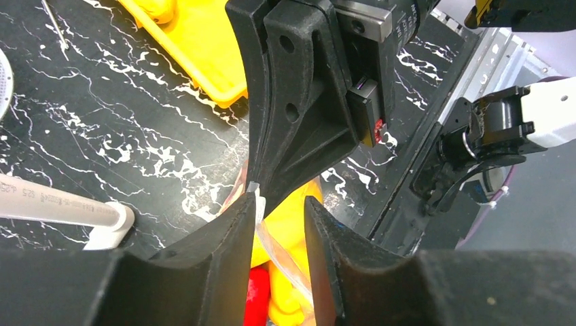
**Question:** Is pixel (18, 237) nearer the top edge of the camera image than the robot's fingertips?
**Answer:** No.

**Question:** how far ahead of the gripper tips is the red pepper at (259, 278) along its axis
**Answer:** 0.6 inches more.

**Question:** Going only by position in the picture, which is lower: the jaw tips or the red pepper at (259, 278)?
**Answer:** The red pepper at (259, 278) is lower in the picture.

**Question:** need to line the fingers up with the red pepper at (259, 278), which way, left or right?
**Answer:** Looks like left.

